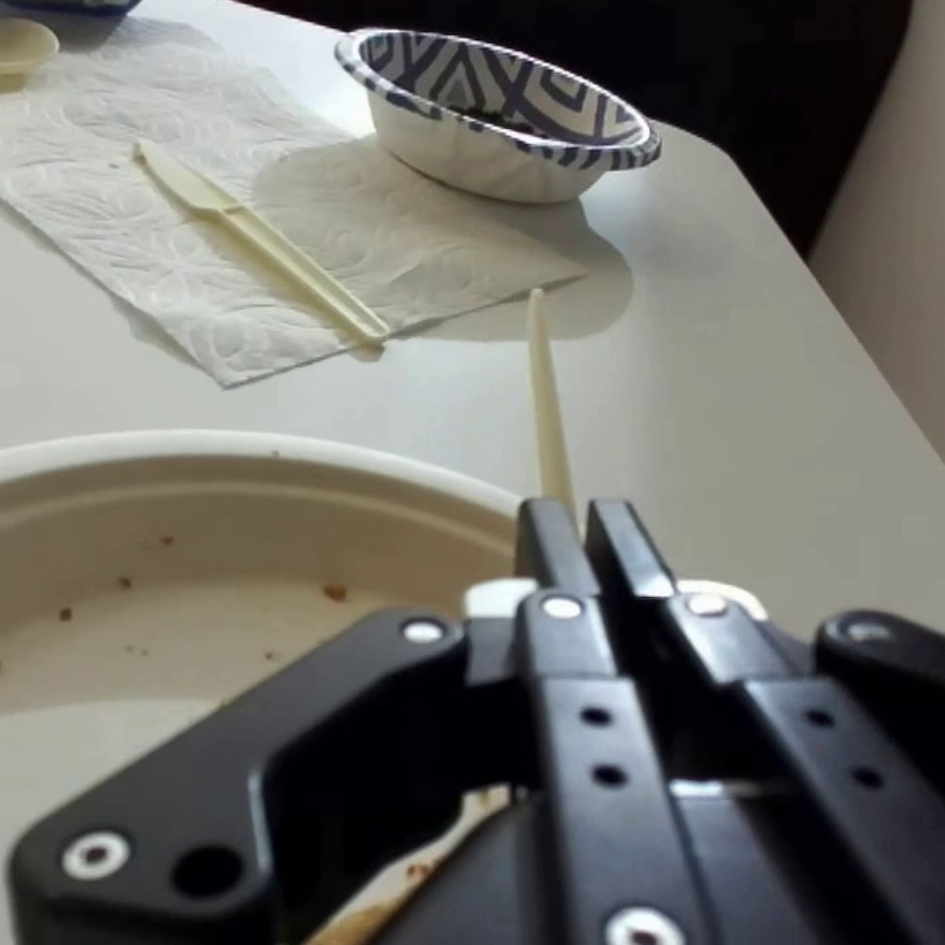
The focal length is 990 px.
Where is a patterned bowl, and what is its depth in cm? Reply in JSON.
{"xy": [453, 144], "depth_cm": 39.4}
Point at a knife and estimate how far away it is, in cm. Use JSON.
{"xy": [280, 260], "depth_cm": 31.8}
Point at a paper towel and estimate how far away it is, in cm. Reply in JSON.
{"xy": [63, 179], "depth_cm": 33.2}
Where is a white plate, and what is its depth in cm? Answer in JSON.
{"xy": [117, 468], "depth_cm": 18.5}
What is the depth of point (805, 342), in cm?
38.8
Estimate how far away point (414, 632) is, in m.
0.121
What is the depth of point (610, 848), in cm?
7.7
